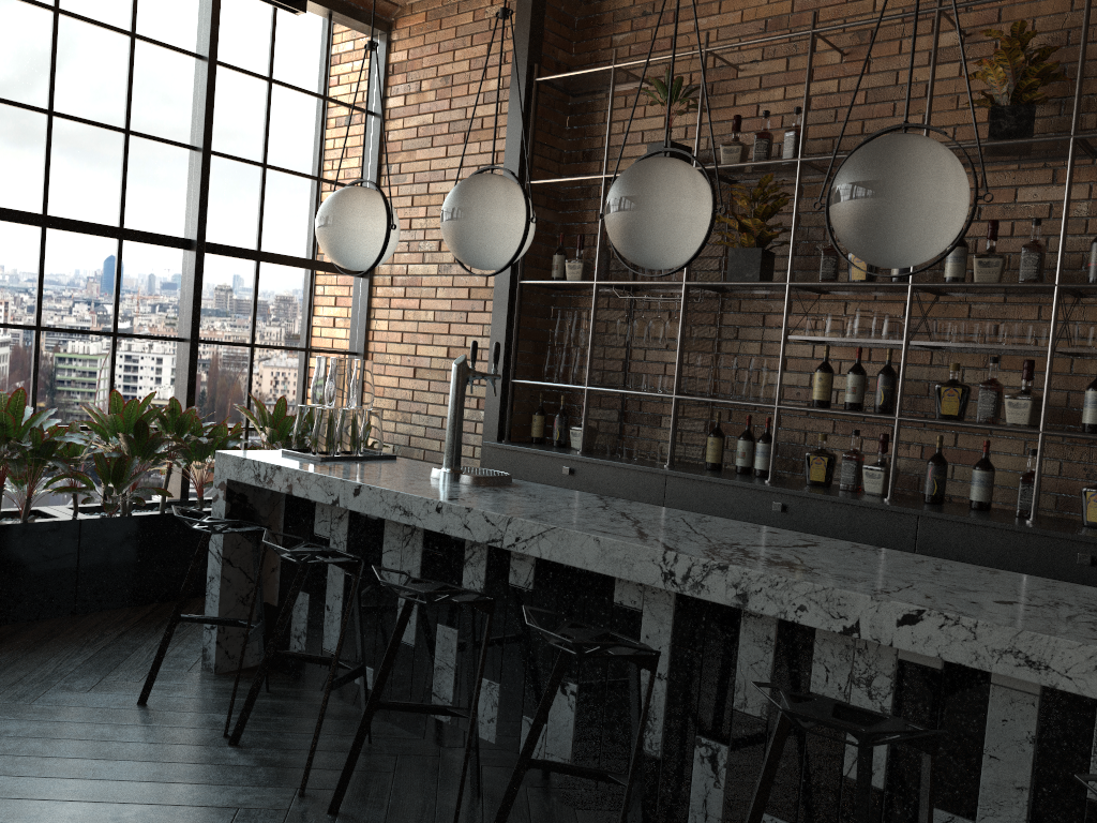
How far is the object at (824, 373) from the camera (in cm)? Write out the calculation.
Edge pixels: (827, 345), (821, 408)
Actual span ≈ 29.7 cm
Span in pixels = √((827 - 821)² + (408 - 345)²) = 63 px
Focal length ≈ 950 px
Depth = focal length · actual span / span in pixels = 950 · 29.7 / 63 = 447.9 cm
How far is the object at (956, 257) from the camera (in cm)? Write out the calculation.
Edge pixels: (961, 237), (956, 282)
Actual span ≈ 19.5 cm
Span in pixels = √((961 - 956)² + (282 - 237)²) = 45 px
Depth = focal length · actual span / span in pixels = 950 · 19.5 / 45 = 411.7 cm
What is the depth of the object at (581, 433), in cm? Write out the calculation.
Edge pixels: (589, 418), (589, 453)
Actual span ≈ 19.8 cm
Span in pixels = 453 - 418 = 35 px
Depth = focal length · actual span / span in pixels = 950 · 19.8 / 35 = 537.4 cm
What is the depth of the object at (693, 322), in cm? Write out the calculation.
Edge pixels: (694, 293), (691, 345)
Actual span ≈ 27.7 cm
Span in pixels = √((694 - 691)² + (345 - 293)²) = 52 px
Depth = focal length · actual span / span in pixels = 950 · 27.7 / 52 = 506.1 cm
